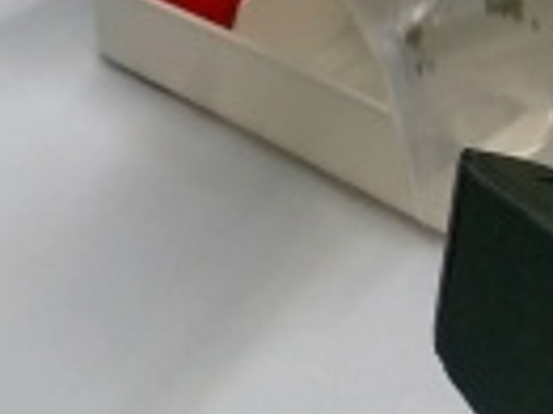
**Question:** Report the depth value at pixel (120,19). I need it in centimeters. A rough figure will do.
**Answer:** 42 centimeters

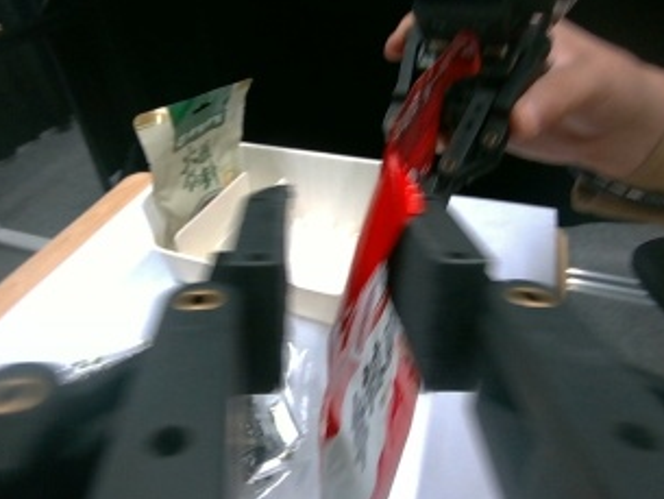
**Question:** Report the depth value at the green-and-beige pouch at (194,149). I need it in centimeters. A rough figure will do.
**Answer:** 44 centimeters

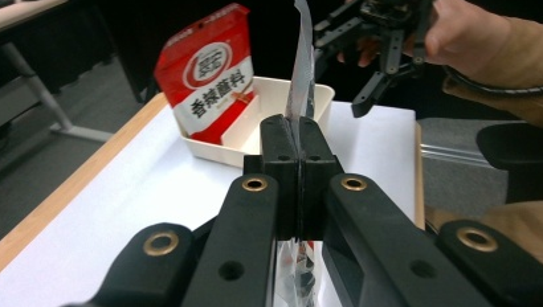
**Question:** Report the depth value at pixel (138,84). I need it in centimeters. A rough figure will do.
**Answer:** 152 centimeters

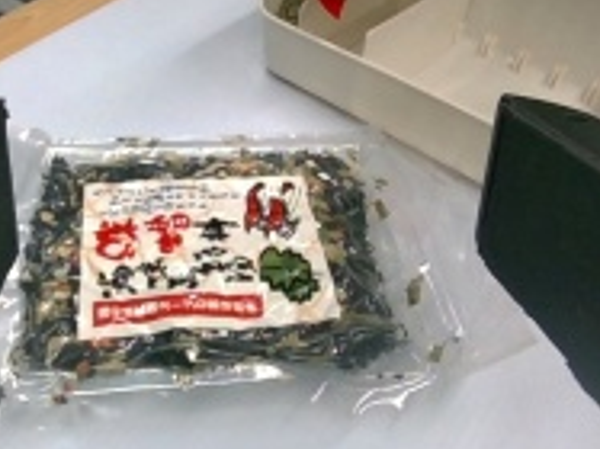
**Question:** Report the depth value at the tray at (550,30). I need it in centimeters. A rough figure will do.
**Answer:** 47 centimeters

